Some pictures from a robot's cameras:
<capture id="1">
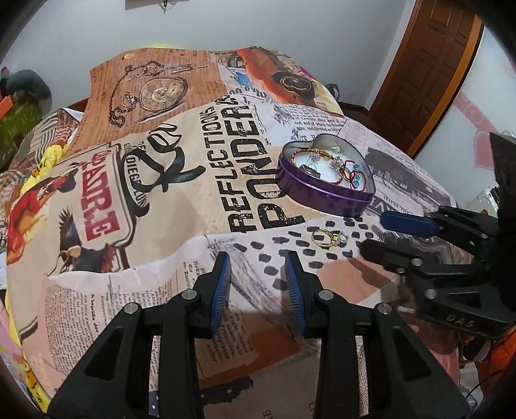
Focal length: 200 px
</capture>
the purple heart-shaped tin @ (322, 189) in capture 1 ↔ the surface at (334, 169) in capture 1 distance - 0.041 meters.
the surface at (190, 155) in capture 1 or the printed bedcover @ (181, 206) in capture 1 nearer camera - The printed bedcover @ (181, 206) in capture 1.
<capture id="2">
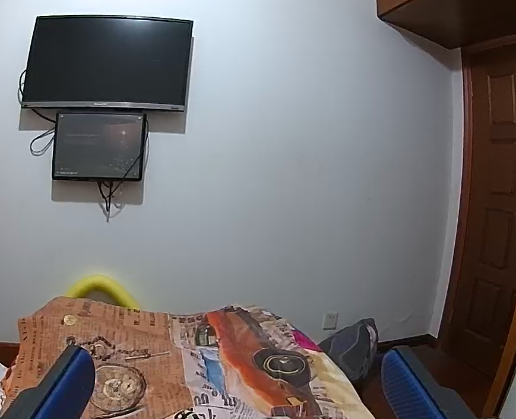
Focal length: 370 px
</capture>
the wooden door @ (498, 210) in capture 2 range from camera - 1.770 meters.
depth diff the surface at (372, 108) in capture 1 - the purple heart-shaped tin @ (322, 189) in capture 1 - 1.545 meters.
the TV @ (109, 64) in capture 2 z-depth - 1.370 meters.
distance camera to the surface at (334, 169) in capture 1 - 0.192 meters.
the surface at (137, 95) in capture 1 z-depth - 0.364 meters.
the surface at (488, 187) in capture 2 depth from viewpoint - 1.847 meters.
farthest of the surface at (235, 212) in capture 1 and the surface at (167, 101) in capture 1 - The surface at (167, 101) in capture 1.
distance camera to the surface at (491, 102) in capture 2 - 1.807 meters.
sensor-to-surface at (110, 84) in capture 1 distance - 0.338 meters.
